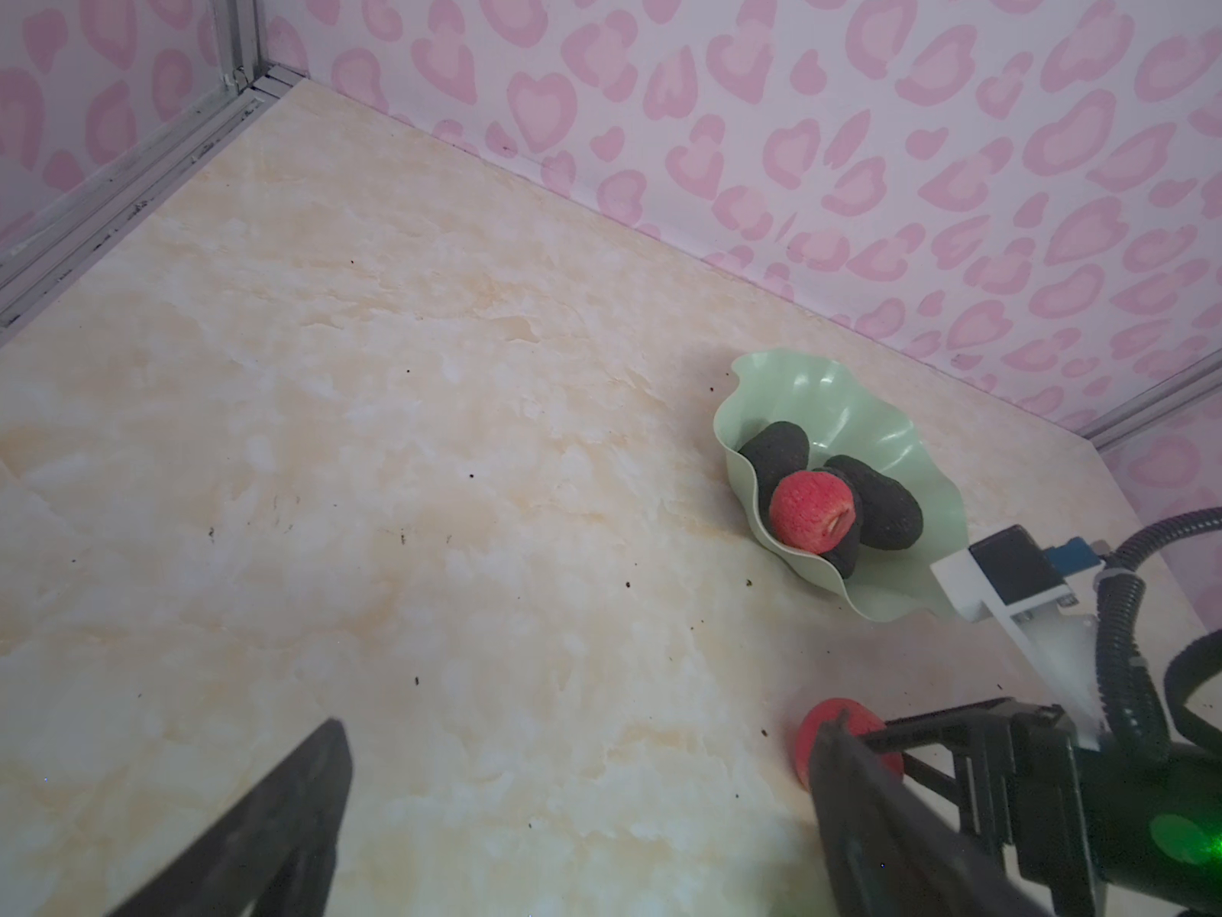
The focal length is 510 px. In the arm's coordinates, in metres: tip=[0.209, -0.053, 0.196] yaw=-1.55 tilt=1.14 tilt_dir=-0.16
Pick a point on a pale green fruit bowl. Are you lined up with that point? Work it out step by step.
Pale green fruit bowl: pixel (805, 390)
Where the gripper would land if lowered vertically: (419, 825)
Offset right in the picture ≈ 0.280 m
Offset up in the picture ≈ 0.306 m
Picture right, in the arm's axes = (cos(yaw), sin(yaw)) = (cos(-1.55), sin(-1.55)) = (0.021, -1.000)
Picture up, in the arm's axes = (-sin(yaw), cos(yaw)) = (1.000, 0.021)
Move = offset right * picture right + offset up * picture up = 0.280 * (0.021, -1.000) + 0.306 * (1.000, 0.021) = (0.312, -0.274) m
Target = tip + move = (0.209, -0.053) + (0.312, -0.274) = (0.521, -0.327) m
Distance to move = sqrt(0.312^2 + (-0.274)^2) = 0.415 m
Lined up (within 0.02 m)? 0.415 >= 0.02, so no
